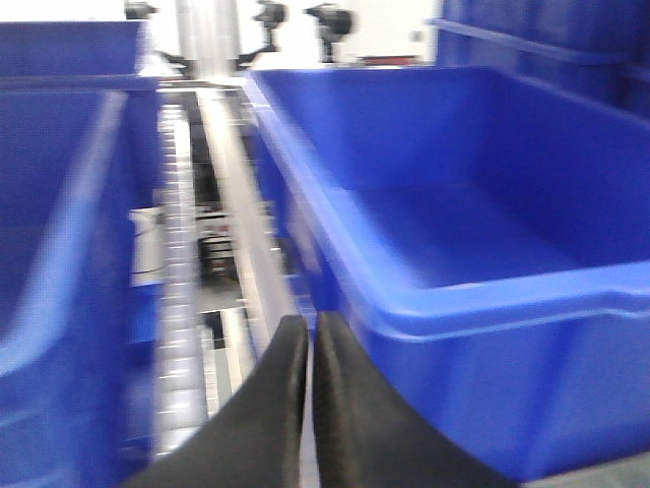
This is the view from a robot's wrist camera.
Prompt: Depth-wise, which is further back, the point at (534, 225) or the roller track at (178, 305)?
Response: point at (534, 225)

Prompt: Estimate the distance from the camera to the point at (171, 441). Measure in cm. Roughly is fine.
Response: 35

Prompt: The point at (478, 23) nearer to the lens than the point at (325, 337)? (Y/N)
Response: N

Prompt: In the actual world, the point at (166, 178) is how far from the point at (478, 23)? Measure in cm. Roughly is fine.
Response: 68

Prompt: distance between the roller track at (178, 305) and the point at (325, 337)? Measure in cm. Roughly is fine.
Response: 43

Prompt: How far away from the viewer does the point at (118, 393) sit? Measure in cm. Roughly is fine.
Response: 39

Prompt: How far does the camera sit from the point at (166, 178)? Measure in cm. Roughly is fine.
Response: 64

Prompt: What's the camera depth reading for the point at (127, 94)? Measure in cm. Roughly is fine.
Response: 56

